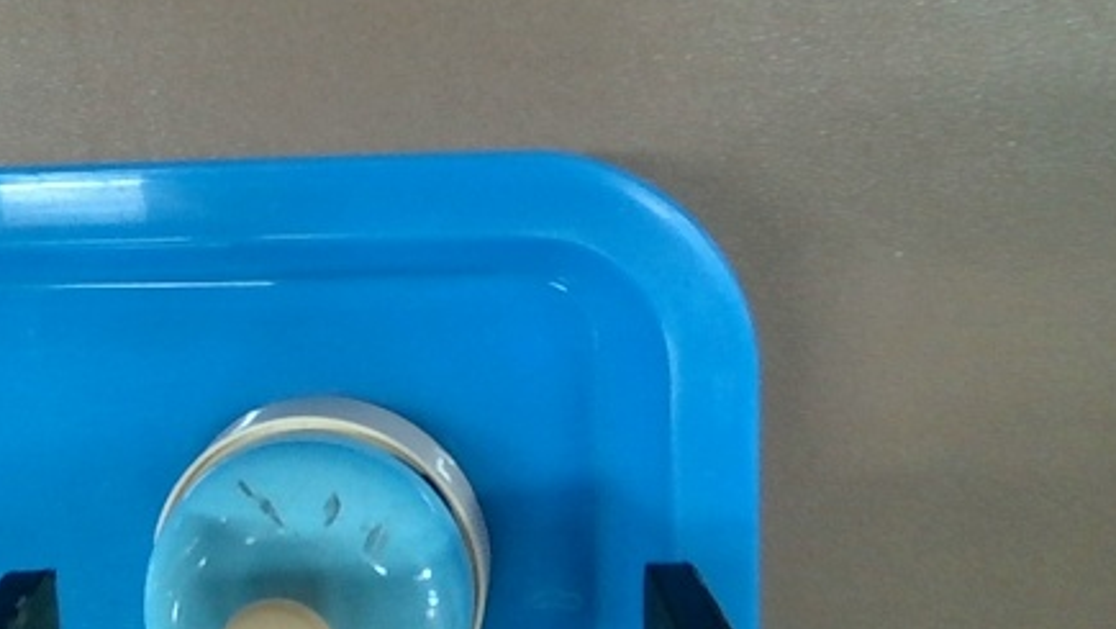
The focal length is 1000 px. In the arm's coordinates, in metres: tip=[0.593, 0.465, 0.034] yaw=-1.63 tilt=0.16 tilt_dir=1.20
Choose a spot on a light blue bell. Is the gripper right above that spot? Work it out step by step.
Light blue bell: at (319, 591)
Going straight down, the gripper lands at: (351, 583)
Offset right in the image ~ -0.004 m
Offset up in the image ~ 0.002 m
Image right, in the arm's axes = (cos(yaw), sin(yaw)) = (cos(-1.63), sin(-1.63)) = (-0.059, -0.998)
Image up, in the arm's axes = (-sin(yaw), cos(yaw)) = (0.998, -0.059)
Move = offset right * image right + offset up * image up = -0.004 * (-0.059, -0.998) + 0.002 * (0.998, -0.059) = (0.002, 0.004) m
Goal = tip + move = (0.593, 0.465) + (0.002, 0.004) = (0.595, 0.469) m
Distance to move = sqrt(0.002**2 + 0.004**2) = 0.004 m
Lined up (within 0.02 m)? 0.004 < 0.02, so yes
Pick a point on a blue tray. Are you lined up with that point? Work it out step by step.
Blue tray: at (696, 347)
Going straight down, the gripper lands at: (351, 583)
Offset right in the image ~ 0.056 m
Offset up in the image ~ 0.040 m
Image right, in the arm's axes = (cos(yaw), sin(yaw)) = (cos(-1.63), sin(-1.63)) = (-0.059, -0.998)
Image up, in the arm's axes = (-sin(yaw), cos(yaw)) = (0.998, -0.059)
Move = offset right * image right + offset up * image up = 0.056 * (-0.059, -0.998) + 0.040 * (0.998, -0.059) = (0.037, -0.058) m
Goal = tip + move = (0.593, 0.465) + (0.037, -0.058) = (0.630, 0.407) m
Distance to move = sqrt(0.037**2 + (-0.058)**2) = 0.069 m
Lined up (within 0.02 m)? 0.069 >= 0.02, so no
